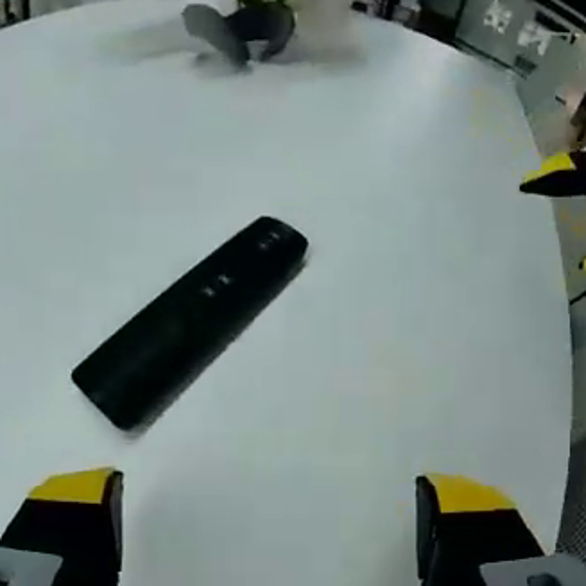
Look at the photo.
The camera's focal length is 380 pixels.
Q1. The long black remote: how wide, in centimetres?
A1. about 3.9 cm

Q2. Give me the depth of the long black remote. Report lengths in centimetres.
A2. about 17.2 cm

